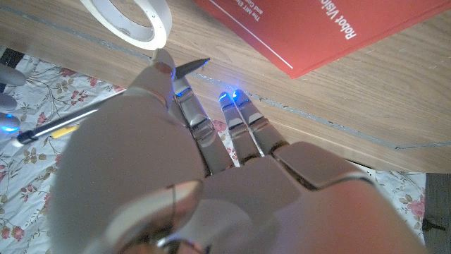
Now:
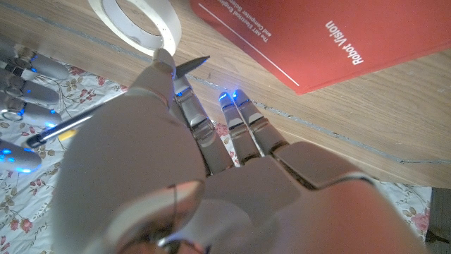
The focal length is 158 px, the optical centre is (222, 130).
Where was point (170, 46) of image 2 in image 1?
[161, 36]
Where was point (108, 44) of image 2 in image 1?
[98, 39]
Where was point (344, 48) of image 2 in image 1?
[336, 21]
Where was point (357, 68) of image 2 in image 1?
[350, 43]
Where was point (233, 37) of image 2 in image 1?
[224, 17]
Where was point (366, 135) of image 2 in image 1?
[360, 121]
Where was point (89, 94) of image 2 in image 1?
[80, 96]
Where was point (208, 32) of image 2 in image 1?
[199, 19]
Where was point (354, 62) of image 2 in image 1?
[347, 36]
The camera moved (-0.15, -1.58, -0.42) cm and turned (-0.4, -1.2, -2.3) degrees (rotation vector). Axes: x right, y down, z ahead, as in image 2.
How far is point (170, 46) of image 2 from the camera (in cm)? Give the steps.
In image 1: (161, 36)
Lens distortion: small, but non-square pixels can throw off triangulation
Estimated depth ≈ 22.6 cm
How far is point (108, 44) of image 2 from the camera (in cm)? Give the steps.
In image 1: (98, 39)
Lens distortion: small, but non-square pixels can throw off triangulation
Estimated depth ≈ 33.2 cm
